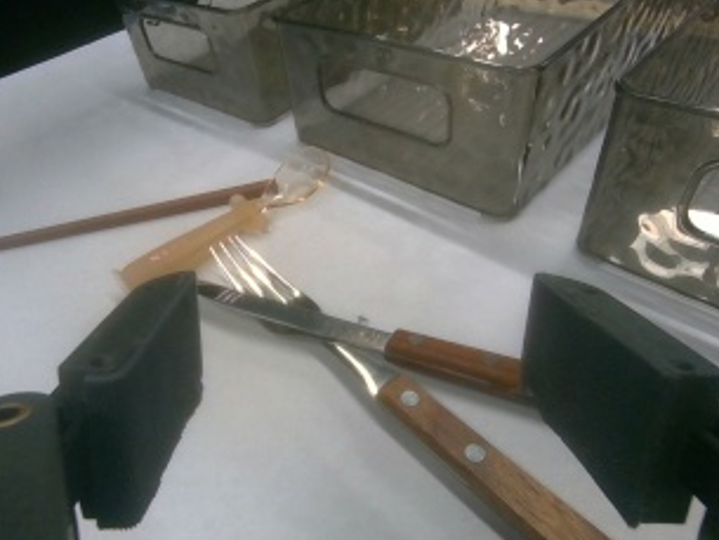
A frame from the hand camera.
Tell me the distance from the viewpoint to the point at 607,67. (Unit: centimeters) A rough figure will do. About 26 cm
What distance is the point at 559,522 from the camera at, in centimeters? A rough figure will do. About 15 cm
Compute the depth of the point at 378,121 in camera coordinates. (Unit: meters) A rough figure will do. About 0.27 m
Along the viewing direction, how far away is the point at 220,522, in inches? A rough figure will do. About 6 in
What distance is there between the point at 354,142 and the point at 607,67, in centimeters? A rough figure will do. About 13 cm
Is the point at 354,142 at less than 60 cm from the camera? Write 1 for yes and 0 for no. 1
